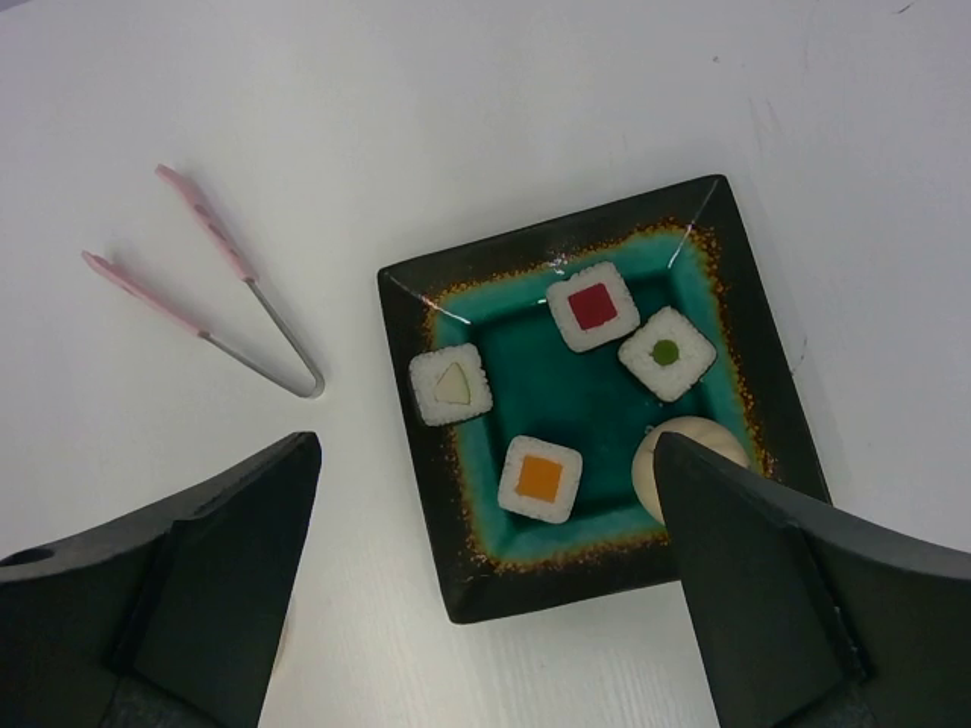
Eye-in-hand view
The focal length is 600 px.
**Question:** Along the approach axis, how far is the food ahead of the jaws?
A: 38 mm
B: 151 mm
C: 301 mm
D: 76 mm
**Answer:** D

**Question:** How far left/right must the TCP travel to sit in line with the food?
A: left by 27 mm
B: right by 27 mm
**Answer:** B

